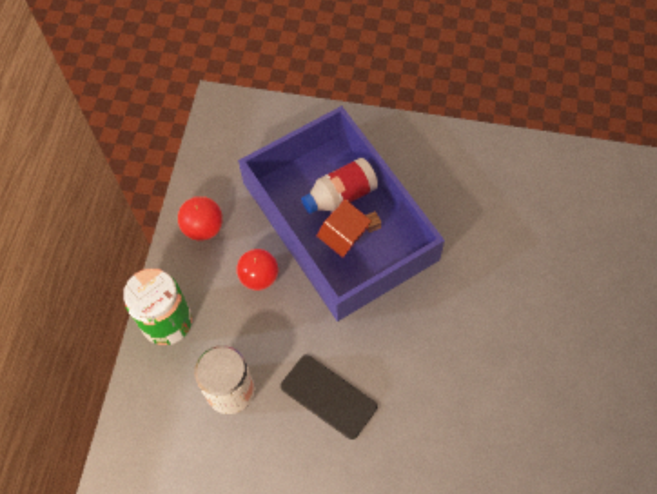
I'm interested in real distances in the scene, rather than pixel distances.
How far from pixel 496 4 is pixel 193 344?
6.387 ft

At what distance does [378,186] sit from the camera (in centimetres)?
140.8

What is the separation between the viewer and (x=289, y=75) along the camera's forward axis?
267.7 cm

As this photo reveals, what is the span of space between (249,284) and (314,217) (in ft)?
0.570

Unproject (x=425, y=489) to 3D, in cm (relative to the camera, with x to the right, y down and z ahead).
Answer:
(14.2, 35.5, 119.0)

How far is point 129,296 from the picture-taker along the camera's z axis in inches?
47.06

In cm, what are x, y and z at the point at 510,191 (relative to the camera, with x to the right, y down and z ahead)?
(31.3, -9.5, 140.2)

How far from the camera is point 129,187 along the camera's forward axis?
2508mm

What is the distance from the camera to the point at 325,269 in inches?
52.87

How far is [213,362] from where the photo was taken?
116.7 centimetres

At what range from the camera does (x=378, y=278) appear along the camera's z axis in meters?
1.256

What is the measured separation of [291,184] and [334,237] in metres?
0.177

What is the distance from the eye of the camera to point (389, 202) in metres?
1.394

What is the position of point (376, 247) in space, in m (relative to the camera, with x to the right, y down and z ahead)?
(0.080, 0.001, 1.358)

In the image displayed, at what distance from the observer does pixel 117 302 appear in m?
2.085
